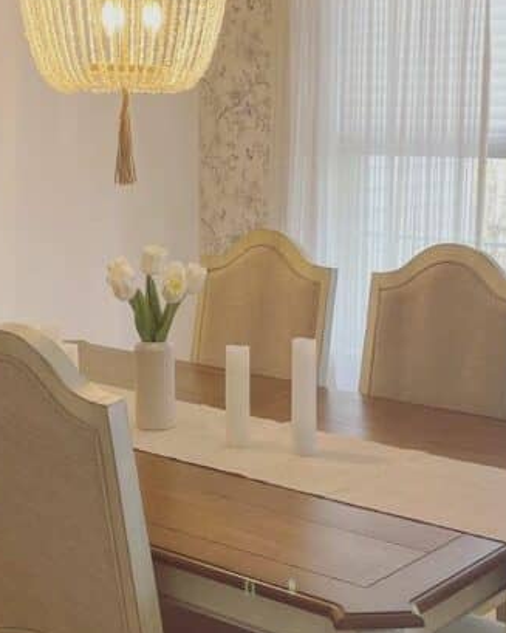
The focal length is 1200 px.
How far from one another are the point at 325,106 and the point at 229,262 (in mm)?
1034

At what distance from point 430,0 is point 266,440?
6.31ft

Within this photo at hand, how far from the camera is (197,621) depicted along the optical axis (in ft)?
7.32

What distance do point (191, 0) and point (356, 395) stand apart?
108cm

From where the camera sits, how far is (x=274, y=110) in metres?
4.30

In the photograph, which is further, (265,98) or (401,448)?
(265,98)

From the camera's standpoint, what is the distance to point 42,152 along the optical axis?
13.3ft

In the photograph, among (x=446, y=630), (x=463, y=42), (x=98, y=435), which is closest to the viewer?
(x=98, y=435)

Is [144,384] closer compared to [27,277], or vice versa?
[144,384]

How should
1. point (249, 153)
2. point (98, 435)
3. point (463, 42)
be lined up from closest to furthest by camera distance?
point (98, 435), point (463, 42), point (249, 153)

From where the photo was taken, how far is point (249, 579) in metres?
1.78

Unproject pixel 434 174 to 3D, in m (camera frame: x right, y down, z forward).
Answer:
(0.59, -0.46, 3.92)

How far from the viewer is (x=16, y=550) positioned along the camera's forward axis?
196 centimetres

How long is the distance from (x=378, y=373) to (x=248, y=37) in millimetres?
1800

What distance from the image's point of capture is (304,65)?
4.21m

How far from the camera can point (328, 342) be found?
3210 mm

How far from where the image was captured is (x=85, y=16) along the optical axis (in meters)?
2.29

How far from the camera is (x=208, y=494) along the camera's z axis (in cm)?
216

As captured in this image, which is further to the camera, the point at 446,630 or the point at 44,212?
the point at 44,212

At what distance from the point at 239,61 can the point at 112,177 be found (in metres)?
0.65

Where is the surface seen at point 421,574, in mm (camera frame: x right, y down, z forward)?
(250, 384, 1800)

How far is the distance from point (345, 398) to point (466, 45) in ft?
4.67

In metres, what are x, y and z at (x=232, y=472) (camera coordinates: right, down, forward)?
(-0.04, 0.30, 2.28)
